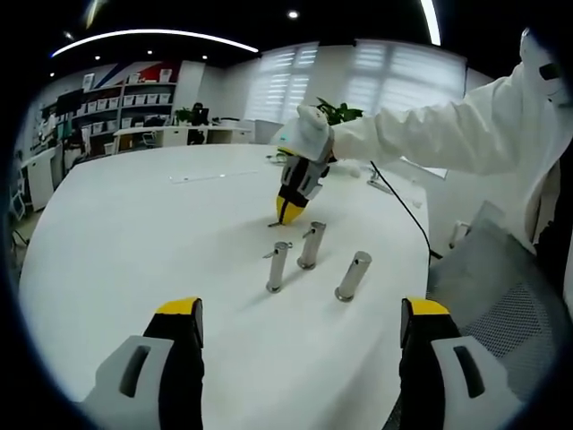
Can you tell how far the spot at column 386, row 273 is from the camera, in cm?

28.0 centimeters

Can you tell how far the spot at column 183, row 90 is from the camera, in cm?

337.0 centimeters

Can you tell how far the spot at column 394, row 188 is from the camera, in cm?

97.9 centimeters

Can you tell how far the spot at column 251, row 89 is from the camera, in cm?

343.3 centimeters

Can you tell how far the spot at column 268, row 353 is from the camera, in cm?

13.7 centimeters

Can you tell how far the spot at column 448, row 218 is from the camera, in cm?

179.2 centimeters

